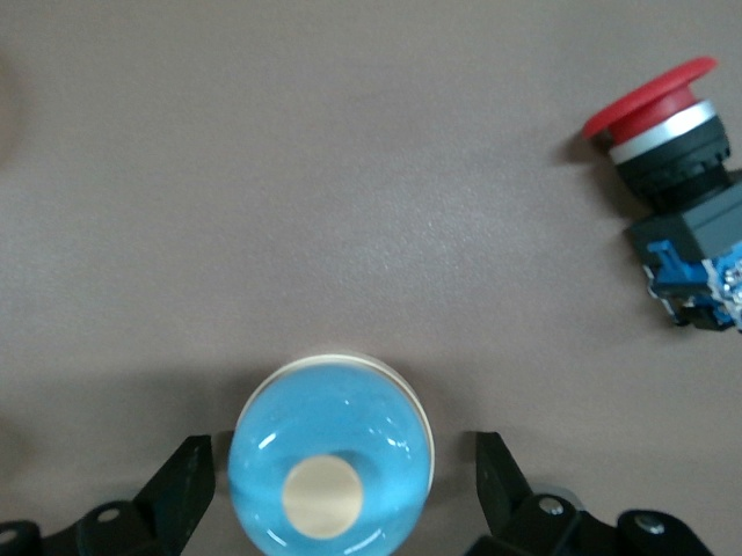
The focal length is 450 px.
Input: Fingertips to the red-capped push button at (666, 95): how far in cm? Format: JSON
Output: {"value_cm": 15.2}
